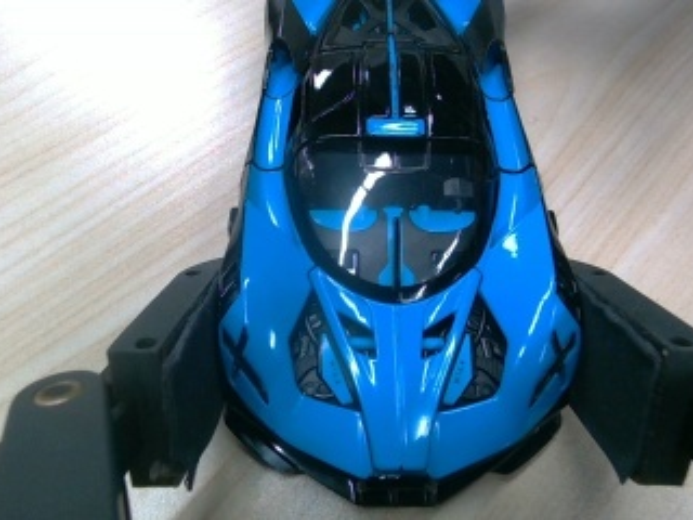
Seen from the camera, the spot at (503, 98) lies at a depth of 10.1 centimetres.
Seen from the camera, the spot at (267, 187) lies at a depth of 8.8 centimetres.
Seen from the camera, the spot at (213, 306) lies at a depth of 7.8 centimetres.
